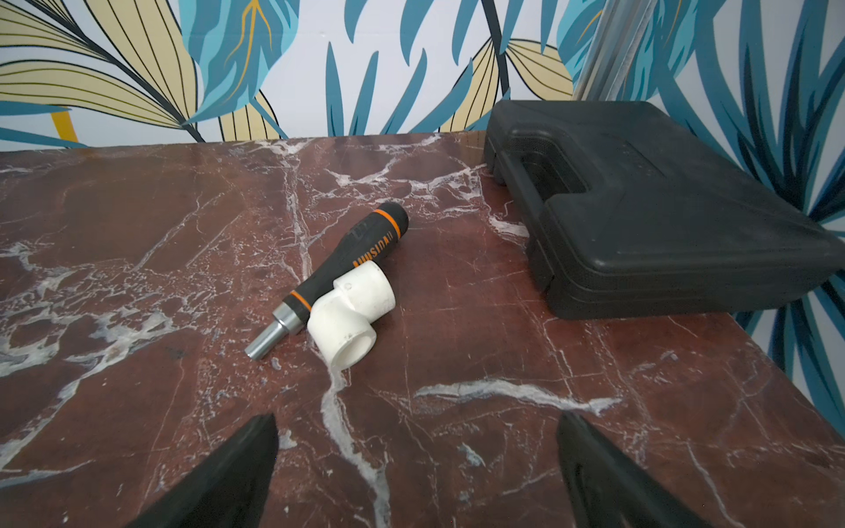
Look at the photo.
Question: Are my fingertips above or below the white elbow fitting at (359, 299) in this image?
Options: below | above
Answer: below

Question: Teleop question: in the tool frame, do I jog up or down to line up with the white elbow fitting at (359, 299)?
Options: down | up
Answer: down

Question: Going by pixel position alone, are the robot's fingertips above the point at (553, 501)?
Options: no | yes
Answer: yes

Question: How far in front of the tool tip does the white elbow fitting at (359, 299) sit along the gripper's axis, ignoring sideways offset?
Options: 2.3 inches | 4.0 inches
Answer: 4.0 inches

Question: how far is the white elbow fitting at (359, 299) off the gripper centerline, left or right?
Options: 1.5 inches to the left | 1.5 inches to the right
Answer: 1.5 inches to the left

